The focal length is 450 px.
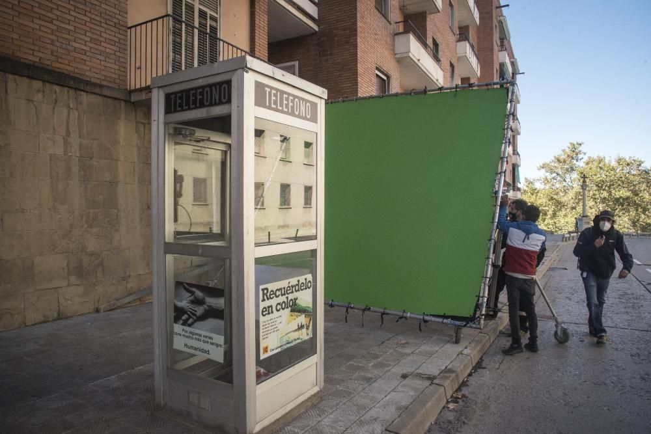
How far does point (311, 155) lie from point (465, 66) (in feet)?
74.7

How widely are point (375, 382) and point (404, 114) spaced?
3.50 metres

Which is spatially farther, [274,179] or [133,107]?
[133,107]

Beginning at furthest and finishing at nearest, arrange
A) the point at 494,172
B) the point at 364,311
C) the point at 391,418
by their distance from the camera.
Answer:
the point at 364,311 → the point at 494,172 → the point at 391,418

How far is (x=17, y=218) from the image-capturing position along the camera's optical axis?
234 inches

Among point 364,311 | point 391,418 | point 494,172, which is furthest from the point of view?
point 364,311

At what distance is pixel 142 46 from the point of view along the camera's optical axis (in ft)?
26.4

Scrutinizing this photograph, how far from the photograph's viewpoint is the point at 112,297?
7.18 m

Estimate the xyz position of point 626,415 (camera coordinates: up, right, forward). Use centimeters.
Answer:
(-173, 263, 389)

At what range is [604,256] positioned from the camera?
6105 mm

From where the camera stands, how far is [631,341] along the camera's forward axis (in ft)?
19.9

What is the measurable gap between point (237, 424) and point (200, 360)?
0.71m

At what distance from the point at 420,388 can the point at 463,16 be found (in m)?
25.4

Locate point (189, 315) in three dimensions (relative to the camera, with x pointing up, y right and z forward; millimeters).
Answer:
(-761, -1044, 3436)

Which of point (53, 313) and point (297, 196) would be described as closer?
point (297, 196)

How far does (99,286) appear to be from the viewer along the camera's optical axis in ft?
22.9

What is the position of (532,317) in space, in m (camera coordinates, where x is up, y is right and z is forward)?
(-1.24, 2.56, 5.52)

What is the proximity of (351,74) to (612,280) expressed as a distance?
8.80m

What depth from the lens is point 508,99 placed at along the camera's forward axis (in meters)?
5.47

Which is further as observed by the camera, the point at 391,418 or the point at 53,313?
the point at 53,313

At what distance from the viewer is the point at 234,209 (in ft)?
10.1

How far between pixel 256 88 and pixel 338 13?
35.8ft

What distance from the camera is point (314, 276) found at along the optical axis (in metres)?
3.83
